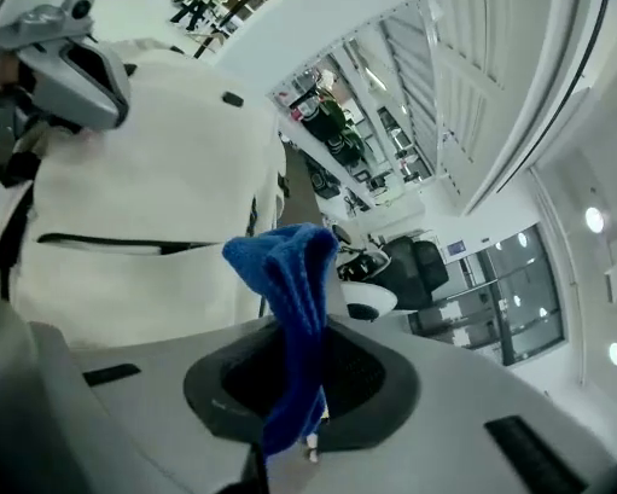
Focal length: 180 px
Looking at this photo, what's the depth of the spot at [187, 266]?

15.6 centimeters from the camera.

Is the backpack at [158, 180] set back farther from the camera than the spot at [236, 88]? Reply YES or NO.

NO

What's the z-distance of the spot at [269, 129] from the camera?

That's 24.3 centimeters.

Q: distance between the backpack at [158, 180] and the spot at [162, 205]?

About 2.6 centimeters, straight-line.

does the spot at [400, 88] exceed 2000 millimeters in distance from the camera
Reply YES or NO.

NO

